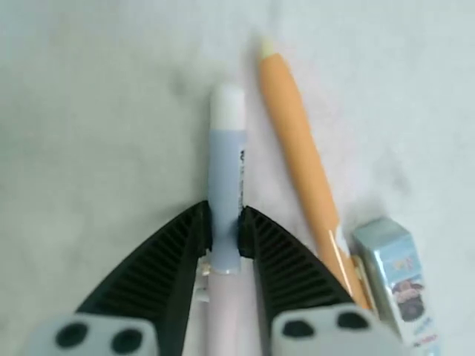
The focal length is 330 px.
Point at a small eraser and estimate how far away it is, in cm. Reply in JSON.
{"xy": [393, 274], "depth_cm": 11.7}
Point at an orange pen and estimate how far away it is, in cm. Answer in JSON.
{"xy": [297, 148], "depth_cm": 11.4}
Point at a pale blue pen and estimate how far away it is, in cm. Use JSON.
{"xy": [225, 163], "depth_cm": 11.5}
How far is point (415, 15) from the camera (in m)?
0.110
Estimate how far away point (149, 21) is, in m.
0.107
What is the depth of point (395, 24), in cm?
11.1
